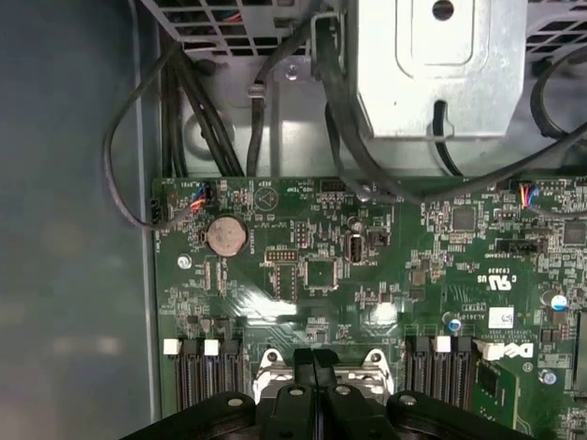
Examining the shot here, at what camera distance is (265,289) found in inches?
7.77

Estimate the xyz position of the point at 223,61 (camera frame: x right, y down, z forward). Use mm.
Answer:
(-37, -85, 198)

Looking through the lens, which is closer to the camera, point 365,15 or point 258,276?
point 365,15

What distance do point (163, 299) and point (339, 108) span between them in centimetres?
14.0

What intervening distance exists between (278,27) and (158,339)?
16.7 cm

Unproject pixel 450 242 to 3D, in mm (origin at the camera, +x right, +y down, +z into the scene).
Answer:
(82, 12, 194)

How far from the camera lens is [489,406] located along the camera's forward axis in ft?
0.590

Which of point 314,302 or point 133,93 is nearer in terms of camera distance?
point 133,93

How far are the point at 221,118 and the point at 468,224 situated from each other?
145 mm

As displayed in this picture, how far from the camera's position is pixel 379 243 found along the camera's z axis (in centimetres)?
19.4

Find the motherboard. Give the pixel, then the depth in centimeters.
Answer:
(321, 266), 19.6 centimeters

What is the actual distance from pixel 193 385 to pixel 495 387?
154 mm

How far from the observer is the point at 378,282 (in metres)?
0.196

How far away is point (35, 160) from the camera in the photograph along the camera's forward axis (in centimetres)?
11.0

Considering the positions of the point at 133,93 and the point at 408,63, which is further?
the point at 133,93

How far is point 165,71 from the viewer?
7.87 inches

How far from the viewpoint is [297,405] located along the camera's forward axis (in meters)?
0.101

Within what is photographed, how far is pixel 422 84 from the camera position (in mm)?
107
